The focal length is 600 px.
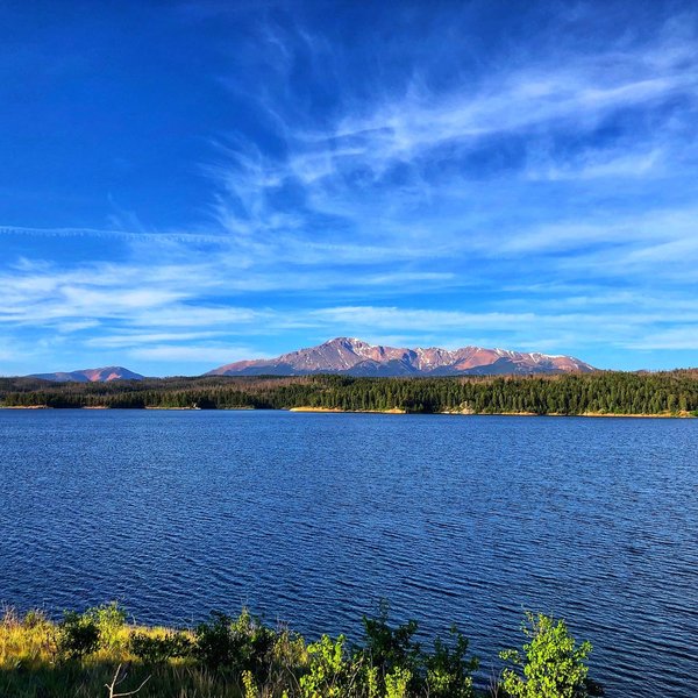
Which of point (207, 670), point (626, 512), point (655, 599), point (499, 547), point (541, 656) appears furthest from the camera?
point (626, 512)

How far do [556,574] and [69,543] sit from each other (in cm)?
3228

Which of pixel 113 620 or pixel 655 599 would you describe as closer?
pixel 113 620

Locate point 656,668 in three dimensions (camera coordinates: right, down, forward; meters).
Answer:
(12.05, 12.50, 23.47)

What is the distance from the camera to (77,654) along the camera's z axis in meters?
17.8

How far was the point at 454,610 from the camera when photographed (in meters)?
29.2

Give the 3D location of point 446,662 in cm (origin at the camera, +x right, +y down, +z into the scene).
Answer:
(233, 752, 1438)

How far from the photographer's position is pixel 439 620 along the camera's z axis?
2798 cm

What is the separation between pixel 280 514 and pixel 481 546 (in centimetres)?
1833

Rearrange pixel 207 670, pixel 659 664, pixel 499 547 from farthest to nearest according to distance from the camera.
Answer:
pixel 499 547, pixel 659 664, pixel 207 670

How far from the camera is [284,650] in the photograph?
19.0 m

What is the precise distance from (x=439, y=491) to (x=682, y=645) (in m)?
37.4

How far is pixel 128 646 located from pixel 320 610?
1257cm

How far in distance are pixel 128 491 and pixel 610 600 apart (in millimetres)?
49149

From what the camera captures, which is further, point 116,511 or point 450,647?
point 116,511

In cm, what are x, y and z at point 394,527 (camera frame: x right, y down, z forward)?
(350, 1362, 4572)

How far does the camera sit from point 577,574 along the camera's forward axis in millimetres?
34344

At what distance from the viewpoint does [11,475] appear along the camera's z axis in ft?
248

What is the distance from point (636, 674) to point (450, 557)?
1526 centimetres

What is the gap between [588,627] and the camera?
88.5ft

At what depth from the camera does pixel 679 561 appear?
3634 cm

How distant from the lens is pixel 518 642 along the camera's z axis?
25484mm

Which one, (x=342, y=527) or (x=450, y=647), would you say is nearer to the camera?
(x=450, y=647)
